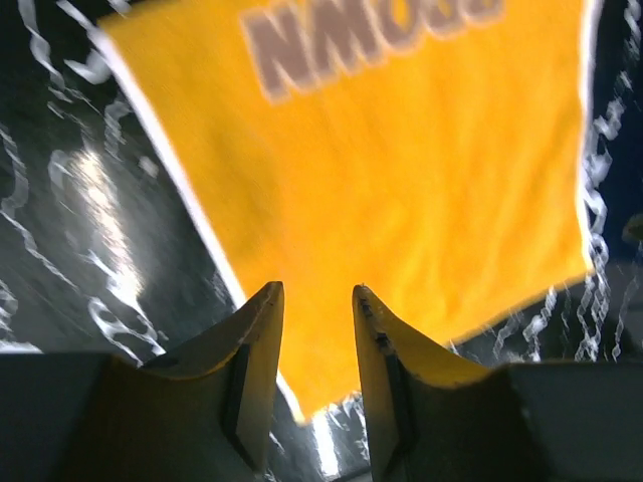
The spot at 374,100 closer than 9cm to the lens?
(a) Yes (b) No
b

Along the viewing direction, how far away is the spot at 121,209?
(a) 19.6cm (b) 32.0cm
a

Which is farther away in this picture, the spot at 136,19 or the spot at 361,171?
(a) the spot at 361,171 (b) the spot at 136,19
a

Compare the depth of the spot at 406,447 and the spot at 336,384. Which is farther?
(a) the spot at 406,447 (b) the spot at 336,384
b

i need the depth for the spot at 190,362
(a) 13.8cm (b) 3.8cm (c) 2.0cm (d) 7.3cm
d

